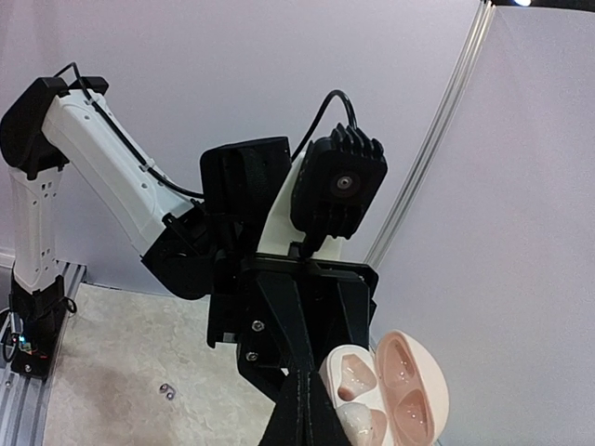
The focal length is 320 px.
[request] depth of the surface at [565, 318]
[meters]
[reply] Approximately 0.384 m.
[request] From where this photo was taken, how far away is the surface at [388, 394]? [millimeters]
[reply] Approximately 97 mm.
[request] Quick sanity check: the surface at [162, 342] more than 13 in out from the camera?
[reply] Yes.
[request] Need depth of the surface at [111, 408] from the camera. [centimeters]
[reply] Approximately 37.8 cm.
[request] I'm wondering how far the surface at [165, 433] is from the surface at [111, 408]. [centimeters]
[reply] Approximately 9.5 cm.
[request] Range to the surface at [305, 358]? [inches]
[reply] Approximately 4.8 in.
